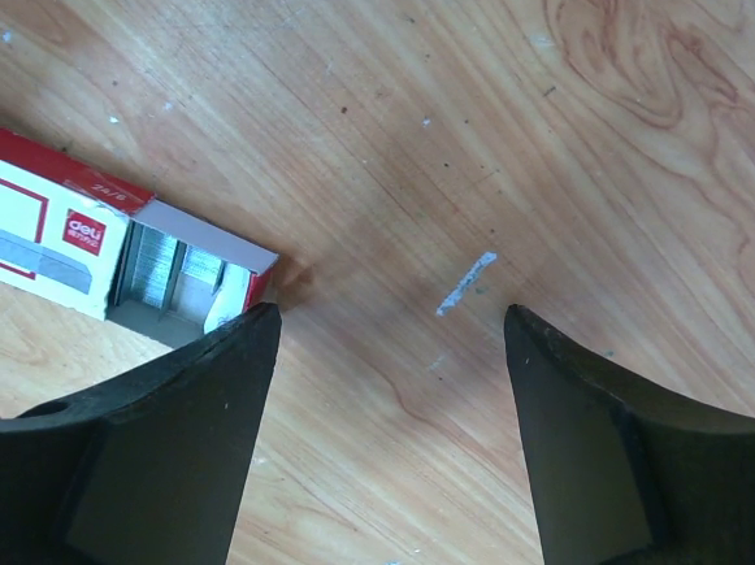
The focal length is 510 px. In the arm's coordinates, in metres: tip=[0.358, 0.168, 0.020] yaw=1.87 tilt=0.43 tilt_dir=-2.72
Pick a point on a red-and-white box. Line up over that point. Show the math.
Red-and-white box: at (91, 240)
Going straight down, the gripper lands at: (391, 309)
Error right in the image ≈ -0.076 m
Error up in the image ≈ 0.028 m
Image right, in the arm's axes = (cos(yaw), sin(yaw)) = (cos(1.87), sin(1.87)) = (-0.295, 0.956)
Image up, in the arm's axes = (-sin(yaw), cos(yaw)) = (-0.956, -0.295)
Move = error right × image right + error up × image up = -0.076 × (-0.295, 0.956) + 0.028 × (-0.956, -0.295) = (-0.004, -0.081) m
New position = tip + move = (0.358, 0.168) + (-0.004, -0.081) = (0.354, 0.087) m
Distance to move = √((-0.004)² + (-0.081)²) = 0.081 m
Lined up before moving (within 0.02 m)? 0.081 ≥ 0.02, so no
